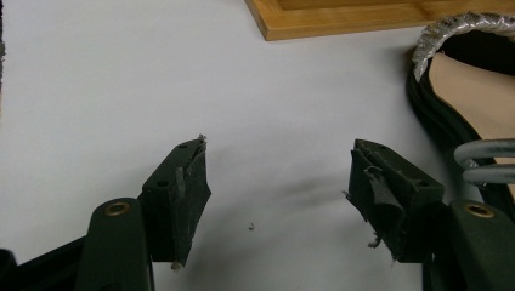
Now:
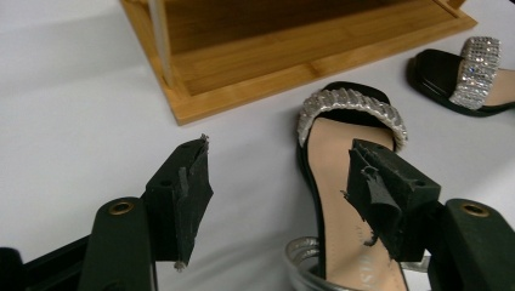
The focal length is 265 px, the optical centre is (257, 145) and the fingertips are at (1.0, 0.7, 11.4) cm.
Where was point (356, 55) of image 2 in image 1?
[472, 4]
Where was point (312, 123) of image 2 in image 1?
[433, 54]
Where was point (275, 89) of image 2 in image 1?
[379, 21]
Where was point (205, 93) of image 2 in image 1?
[300, 11]
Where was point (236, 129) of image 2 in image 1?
[333, 55]
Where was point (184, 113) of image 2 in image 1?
[275, 24]
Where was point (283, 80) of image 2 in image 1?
[389, 14]
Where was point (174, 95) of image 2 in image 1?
[263, 6]
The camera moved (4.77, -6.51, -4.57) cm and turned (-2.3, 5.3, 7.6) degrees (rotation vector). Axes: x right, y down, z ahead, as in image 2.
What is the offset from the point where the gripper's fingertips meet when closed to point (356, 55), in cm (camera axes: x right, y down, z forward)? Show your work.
In image 1: (472, 4)
Lens distortion: small
With the camera's turn undone = (472, 4) rotated by (2.3, -5.3, -7.6) degrees = (419, -25)
Shift in y = -25 − 55 = -80 px
Pixels from centre = -25 − 145 = -170 px
Depth = (focal length × move down − pixels from centre × move ahead) ÷ shift = (265 × (-6.51) − (-170) × (-4.57)) ÷ (-80) = (-1725.15 − 776.9) ÷ (-80) = -2502.05 ÷ (-80) = 31.3 cm
Right of the camera ≈ 11.8 cm
Down from the camera ≈ -10.9 cm
From the fingertips = (right, down, depth) − fingertips = (11.8, -10.9, 31.3) − (1.0, 0.7, 11.4) = (10.8, -11.6, 19.9) cm
Would closing now pinch that exact spot? no
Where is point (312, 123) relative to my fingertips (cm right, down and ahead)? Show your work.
In image 1: (433, 54)
Lens distortion: small
With the camera's turn undone = (433, 54) rotated by (2.3, -5.3, -7.6) degrees = (389, 27)
Shift in y = 27 − 123 = -96 px
Pixels from centre = 27 − 145 = -118 px
Depth = (focal length × move down − pixels from centre × move ahead) ÷ shift = (265 × (-6.51) − (-118) × (-4.57)) ÷ (-96) = (-1725.15 − 539.26) ÷ (-96) = -2264.41 ÷ (-96) = 23.6 cm
Right of the camera = (x − centre x) × depth ÷ focal length = (312 − 257) × 23.6 ÷ 265 = 4.9 cm
Down from the camera = (y − centre y) × depth ÷ focal length = (123 − 145) × 23.6 ÷ 265 = -2.0 cm
From the fingertips = (right, down, depth) − fingertips = (4.9, -2.0, 23.6) − (1.0, 0.7, 11.4) = (3.9, -2.7, 12.2) cm
Would closing now pinch that exact spot? no
